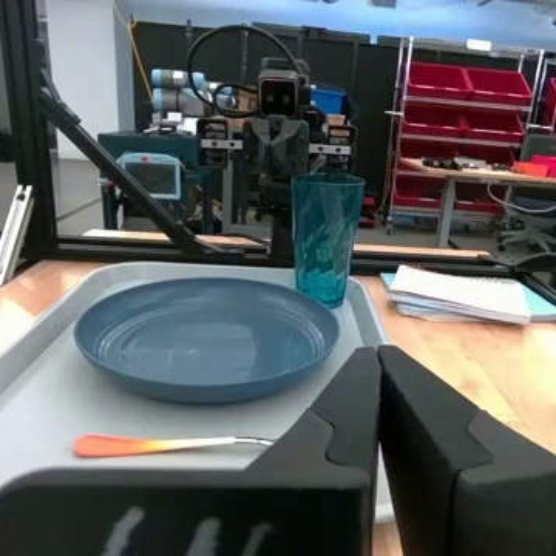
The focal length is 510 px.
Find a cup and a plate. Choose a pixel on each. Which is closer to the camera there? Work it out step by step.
Cup: at (328, 193), depth ≈ 55.7 cm
Plate: at (196, 340), depth ≈ 50.2 cm
Comparison: 50.2 < 55.7
Closer to the camera: plate
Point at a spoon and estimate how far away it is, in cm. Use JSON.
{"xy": [94, 445], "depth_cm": 34.8}
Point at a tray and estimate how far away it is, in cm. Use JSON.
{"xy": [2, 427], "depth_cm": 36.5}
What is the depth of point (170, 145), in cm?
262.0
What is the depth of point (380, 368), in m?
0.092
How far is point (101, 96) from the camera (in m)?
4.024
